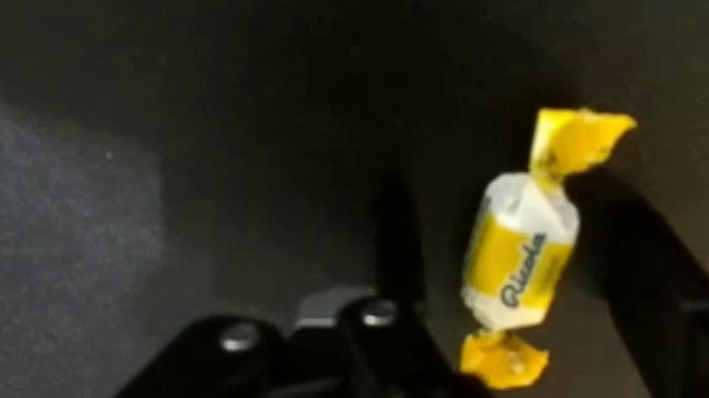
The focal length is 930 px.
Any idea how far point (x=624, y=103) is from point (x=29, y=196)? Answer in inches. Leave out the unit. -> 4.2
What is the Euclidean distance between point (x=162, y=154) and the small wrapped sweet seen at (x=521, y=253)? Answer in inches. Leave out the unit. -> 2.5
